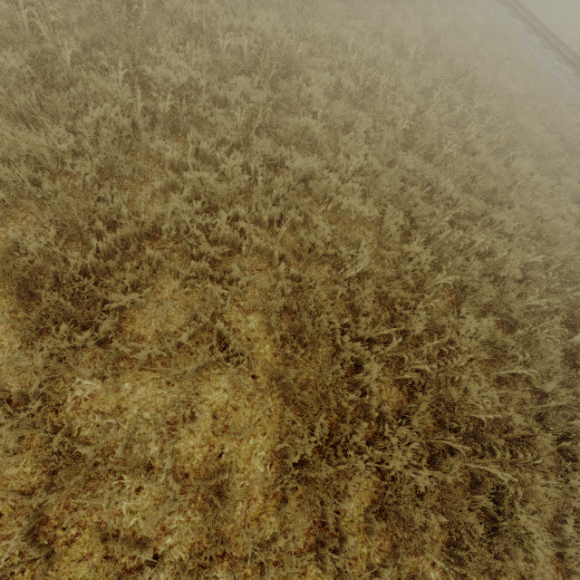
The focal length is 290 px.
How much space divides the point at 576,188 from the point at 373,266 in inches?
328

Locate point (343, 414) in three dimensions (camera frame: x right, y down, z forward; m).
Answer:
(0.69, 1.59, 3.70)

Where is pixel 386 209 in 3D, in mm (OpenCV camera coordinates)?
(1876, -1559, 5637)

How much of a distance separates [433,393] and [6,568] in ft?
15.1

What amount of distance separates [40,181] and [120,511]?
3.93 metres

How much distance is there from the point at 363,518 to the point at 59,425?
3.39 meters

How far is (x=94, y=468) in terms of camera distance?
282 cm

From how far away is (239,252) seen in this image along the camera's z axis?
435cm

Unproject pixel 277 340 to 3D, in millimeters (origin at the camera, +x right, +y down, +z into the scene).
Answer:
(-159, 655, 3779)

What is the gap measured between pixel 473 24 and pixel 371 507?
1787 centimetres

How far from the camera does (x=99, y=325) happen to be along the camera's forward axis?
3.20 m

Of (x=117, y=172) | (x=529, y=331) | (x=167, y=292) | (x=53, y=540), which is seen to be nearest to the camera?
(x=53, y=540)

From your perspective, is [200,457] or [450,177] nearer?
[200,457]

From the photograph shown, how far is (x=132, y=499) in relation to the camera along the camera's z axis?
9.22 ft

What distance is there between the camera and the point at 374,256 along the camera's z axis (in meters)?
5.22

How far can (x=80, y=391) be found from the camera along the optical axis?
3.04m

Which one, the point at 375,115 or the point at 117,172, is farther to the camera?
the point at 375,115

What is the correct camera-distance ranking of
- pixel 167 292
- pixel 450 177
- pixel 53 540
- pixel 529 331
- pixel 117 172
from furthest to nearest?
pixel 450 177, pixel 529 331, pixel 117 172, pixel 167 292, pixel 53 540

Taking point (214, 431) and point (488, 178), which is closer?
point (214, 431)

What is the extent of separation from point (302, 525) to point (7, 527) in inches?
104

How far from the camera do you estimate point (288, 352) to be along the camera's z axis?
3.71m

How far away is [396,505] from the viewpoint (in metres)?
3.18

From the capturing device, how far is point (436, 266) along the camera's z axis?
5301 mm
